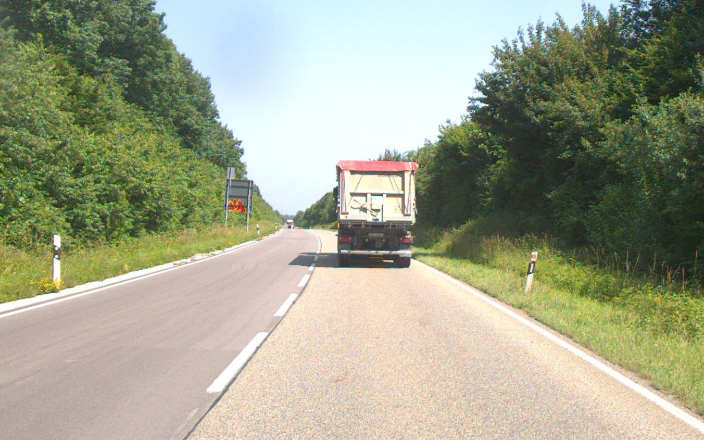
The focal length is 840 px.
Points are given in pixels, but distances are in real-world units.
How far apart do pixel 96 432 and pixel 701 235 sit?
55.1 ft

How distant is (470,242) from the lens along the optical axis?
34.0 metres

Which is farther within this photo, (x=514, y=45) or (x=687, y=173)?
(x=514, y=45)

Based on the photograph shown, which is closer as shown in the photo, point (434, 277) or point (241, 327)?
point (241, 327)

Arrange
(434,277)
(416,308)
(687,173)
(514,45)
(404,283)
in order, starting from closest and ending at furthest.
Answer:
1. (416,308)
2. (687,173)
3. (404,283)
4. (434,277)
5. (514,45)

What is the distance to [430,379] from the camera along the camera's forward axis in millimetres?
8138

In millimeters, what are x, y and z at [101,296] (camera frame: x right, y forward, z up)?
(-4697, 16060, -1371)

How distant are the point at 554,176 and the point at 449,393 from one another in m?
26.1

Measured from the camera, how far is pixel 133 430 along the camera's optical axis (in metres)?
6.16

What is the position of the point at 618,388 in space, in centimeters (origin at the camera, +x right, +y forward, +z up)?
(250, 778, -150)

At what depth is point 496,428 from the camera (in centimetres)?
619

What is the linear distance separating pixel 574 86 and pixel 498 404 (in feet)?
81.3

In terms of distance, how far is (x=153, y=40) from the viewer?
211 ft

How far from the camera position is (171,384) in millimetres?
7946

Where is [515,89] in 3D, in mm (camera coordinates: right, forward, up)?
(6739, 34458, 5150)

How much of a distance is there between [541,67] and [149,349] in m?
24.6

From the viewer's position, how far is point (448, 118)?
4963 centimetres

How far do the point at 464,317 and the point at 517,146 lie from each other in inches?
928

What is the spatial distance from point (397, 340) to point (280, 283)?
935 cm

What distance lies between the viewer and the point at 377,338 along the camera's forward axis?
36.1 ft

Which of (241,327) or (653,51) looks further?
(653,51)

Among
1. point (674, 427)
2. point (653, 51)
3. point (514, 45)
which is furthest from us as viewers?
point (514, 45)

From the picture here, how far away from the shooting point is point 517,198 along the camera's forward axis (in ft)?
125
